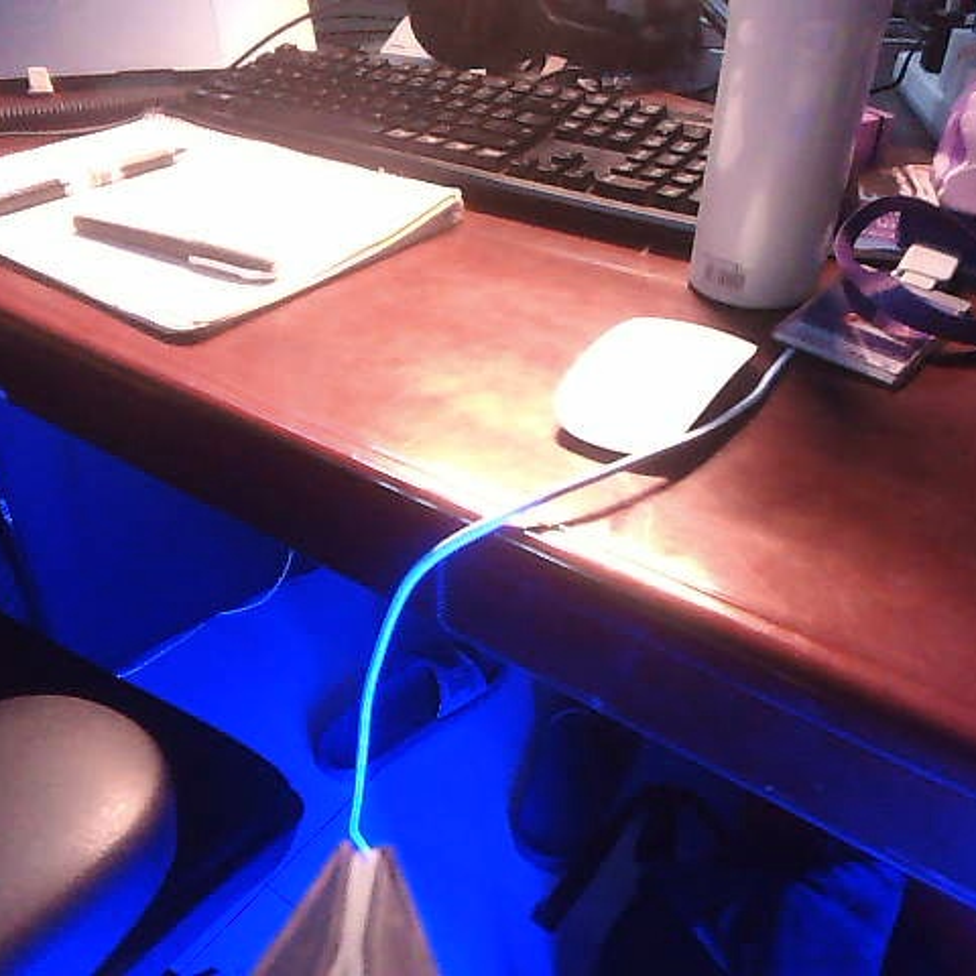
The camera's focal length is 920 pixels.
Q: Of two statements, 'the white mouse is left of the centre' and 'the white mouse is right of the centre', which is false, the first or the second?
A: the first
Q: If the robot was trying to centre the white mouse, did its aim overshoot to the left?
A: yes
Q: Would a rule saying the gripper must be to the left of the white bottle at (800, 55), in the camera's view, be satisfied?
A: yes
